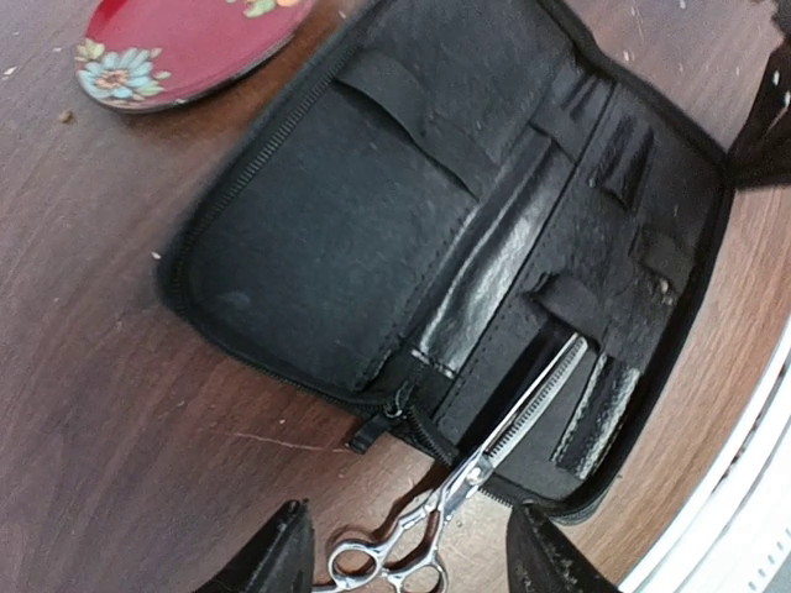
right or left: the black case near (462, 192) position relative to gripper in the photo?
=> right
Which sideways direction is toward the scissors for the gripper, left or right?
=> right
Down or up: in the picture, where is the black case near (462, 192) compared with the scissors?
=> up
